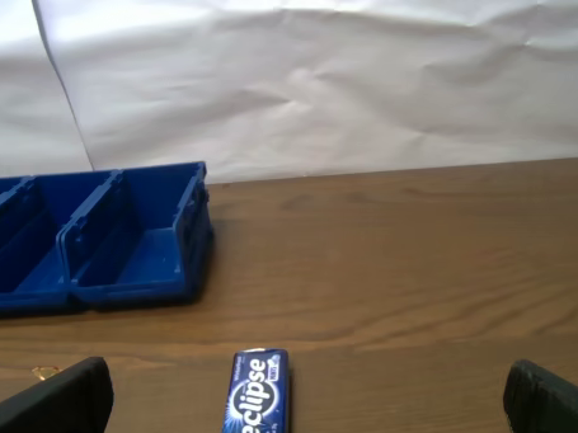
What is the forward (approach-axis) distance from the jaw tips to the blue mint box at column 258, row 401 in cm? 10.5 centimetres.
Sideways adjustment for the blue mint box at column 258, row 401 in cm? 3.5 centimetres to the left.
